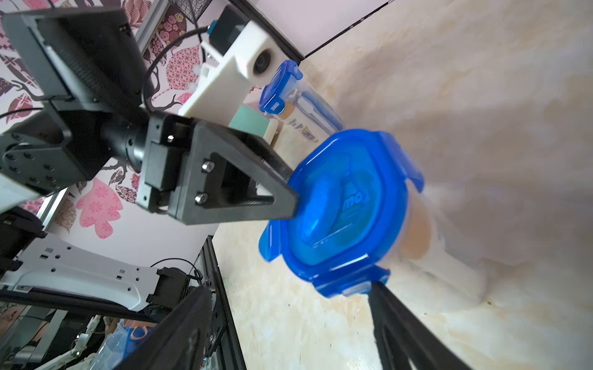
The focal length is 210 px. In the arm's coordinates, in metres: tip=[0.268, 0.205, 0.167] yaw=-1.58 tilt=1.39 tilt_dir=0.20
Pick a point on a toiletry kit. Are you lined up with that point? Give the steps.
Toiletry kit: at (296, 120)
Going straight down, the gripper lands at: (442, 352)
Offset right in the picture ~ -0.045 m
Offset up in the picture ~ 0.287 m
Picture right, in the arm's axes = (cos(yaw), sin(yaw)) = (cos(-1.58), sin(-1.58)) = (-0.009, -1.000)
Picture up, in the arm's axes = (-sin(yaw), cos(yaw)) = (1.000, -0.009)
Move = offset right * picture right + offset up * picture up = -0.045 * (-0.009, -1.000) + 0.287 * (1.000, -0.009) = (0.287, 0.042) m
New position = tip + move = (0.268, 0.205) + (0.287, 0.042) = (0.555, 0.247) m
Distance to move = sqrt(0.287**2 + 0.042**2) = 0.290 m
Lined up (within 0.02 m)? 0.290 >= 0.02, so no
